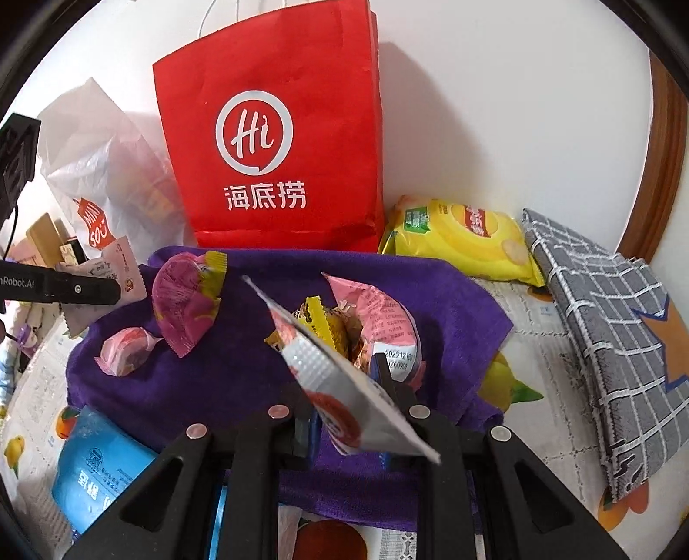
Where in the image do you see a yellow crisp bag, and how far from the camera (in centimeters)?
[461, 240], 25.8 centimeters

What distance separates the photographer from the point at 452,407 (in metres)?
0.127

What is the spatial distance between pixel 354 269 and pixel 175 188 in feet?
0.889

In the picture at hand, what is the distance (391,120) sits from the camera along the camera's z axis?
0.276 m

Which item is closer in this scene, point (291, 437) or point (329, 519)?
point (291, 437)

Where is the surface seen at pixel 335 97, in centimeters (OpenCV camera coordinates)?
(-0.8, -14.4, 17.6)

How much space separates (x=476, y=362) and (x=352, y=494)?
11.5 centimetres

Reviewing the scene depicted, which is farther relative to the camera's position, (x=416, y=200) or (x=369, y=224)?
(x=416, y=200)

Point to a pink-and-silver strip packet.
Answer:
(330, 384)

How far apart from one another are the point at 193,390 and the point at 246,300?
103mm

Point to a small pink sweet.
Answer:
(123, 351)

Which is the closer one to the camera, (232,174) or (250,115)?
(250,115)

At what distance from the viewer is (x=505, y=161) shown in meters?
0.277

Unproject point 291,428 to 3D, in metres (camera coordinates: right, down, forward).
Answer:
(-0.016, 0.044, 0.071)

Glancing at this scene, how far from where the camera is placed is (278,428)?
0.223 ft

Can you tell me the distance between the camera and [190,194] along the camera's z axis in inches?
10.21

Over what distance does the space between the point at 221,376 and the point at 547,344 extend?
0.920 ft

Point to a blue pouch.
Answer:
(97,475)

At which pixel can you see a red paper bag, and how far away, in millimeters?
[273,140], 209 millimeters

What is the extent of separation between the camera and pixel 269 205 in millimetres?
251

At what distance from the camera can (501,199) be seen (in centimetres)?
31.0

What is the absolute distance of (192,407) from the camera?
160mm

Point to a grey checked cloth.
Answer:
[604,327]
